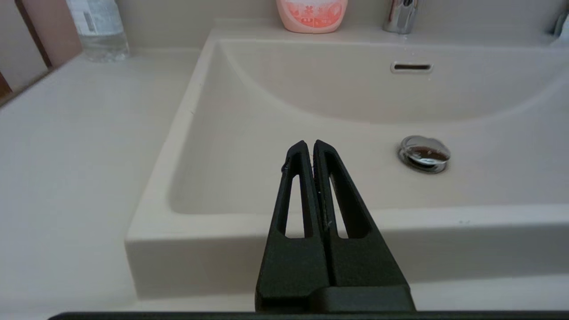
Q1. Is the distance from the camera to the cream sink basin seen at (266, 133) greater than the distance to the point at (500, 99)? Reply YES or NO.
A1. NO

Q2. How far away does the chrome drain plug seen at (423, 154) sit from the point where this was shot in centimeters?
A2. About 39.0 cm

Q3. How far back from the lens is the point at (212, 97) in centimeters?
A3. About 27.4 cm

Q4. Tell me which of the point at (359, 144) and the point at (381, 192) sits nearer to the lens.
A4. The point at (381, 192)

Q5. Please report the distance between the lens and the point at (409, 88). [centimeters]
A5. About 44.2 cm

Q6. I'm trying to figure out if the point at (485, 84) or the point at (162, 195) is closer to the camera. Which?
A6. The point at (162, 195)

